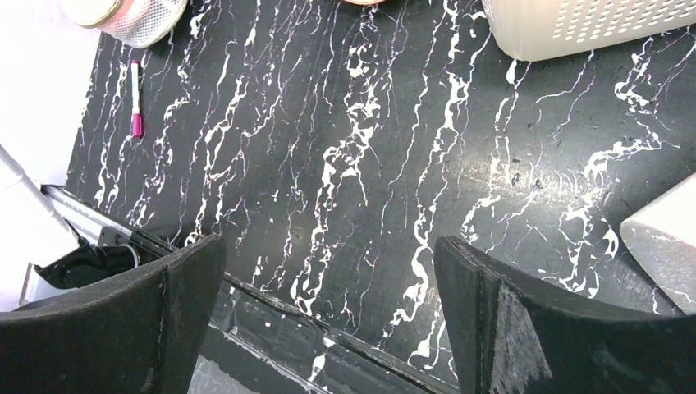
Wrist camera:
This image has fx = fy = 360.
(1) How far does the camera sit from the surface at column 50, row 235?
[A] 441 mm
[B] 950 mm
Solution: A
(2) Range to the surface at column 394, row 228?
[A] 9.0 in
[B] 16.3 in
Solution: B
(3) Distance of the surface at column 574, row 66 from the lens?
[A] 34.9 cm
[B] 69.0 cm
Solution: A
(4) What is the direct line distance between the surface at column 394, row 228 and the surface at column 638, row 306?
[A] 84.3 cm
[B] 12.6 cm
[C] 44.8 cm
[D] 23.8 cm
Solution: D
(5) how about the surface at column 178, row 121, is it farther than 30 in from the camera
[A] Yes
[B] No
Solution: B
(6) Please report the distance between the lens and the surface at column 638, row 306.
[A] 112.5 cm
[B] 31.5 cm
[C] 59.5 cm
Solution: B
